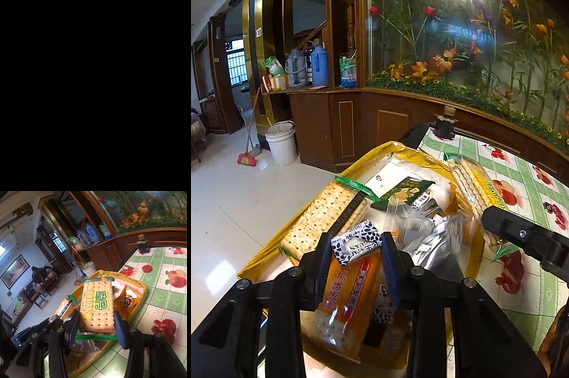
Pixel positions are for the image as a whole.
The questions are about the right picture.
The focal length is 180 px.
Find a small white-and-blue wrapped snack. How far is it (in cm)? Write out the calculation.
Position in the image: (355, 244)
Endpoints: (333, 254), (378, 231)
Size in the image = sqrt((378 - 333)**2 + (254 - 231)**2) = 51 px
Physical size ~ 3.3 cm
Depth = focal length * physical size / size in the image = 180 * 3.3 / 51 = 11.6 cm
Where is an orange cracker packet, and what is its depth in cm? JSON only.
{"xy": [352, 294], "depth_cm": 12.2}
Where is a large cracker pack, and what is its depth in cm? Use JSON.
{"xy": [321, 215], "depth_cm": 16.7}
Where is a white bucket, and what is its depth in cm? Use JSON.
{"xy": [279, 142], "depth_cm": 158.7}
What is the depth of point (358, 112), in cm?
129.1
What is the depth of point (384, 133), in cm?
130.4
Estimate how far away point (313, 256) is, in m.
0.093
